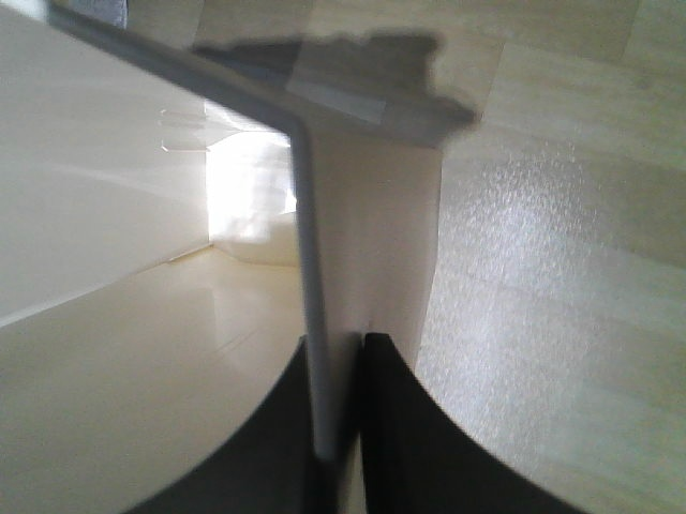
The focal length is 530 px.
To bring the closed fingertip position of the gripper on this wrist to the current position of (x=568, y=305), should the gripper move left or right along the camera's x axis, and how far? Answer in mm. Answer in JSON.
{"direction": "right", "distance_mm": 271}

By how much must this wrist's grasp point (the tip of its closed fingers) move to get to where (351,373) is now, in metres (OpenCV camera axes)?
(0.001, -0.004, -0.016)

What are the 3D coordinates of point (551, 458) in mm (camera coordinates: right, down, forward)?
(279, 296, 723)

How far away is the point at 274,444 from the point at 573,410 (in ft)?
2.24

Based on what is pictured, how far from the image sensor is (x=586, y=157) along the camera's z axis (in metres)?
0.65

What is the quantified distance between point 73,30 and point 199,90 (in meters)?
0.03

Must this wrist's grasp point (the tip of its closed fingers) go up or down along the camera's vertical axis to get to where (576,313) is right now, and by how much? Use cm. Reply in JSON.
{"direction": "down", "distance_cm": 5.8}

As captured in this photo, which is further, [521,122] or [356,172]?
[521,122]

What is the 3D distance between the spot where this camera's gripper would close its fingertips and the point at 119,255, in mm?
358

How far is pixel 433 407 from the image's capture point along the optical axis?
9.0cm

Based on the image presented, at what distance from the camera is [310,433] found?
77 mm

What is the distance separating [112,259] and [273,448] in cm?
39.0

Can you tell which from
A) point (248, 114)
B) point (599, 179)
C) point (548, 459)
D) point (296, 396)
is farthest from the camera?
point (548, 459)

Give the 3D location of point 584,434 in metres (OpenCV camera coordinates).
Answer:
(0.301, 0.244, 0.673)

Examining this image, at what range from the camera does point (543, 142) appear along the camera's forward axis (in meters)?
0.66

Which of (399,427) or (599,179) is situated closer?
(399,427)

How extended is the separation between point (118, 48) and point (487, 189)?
0.65 m

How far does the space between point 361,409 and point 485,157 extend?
0.65 meters

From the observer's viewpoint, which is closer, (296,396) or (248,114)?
(248,114)

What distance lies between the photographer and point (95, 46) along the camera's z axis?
8.6cm

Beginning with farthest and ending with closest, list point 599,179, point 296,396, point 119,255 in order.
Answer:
point 599,179, point 119,255, point 296,396

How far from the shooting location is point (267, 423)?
0.263 ft

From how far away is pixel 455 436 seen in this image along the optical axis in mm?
79

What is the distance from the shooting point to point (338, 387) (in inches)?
3.99

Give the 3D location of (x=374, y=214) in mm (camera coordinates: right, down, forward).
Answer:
(6, -5, 112)

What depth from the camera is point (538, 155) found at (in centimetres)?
66.5
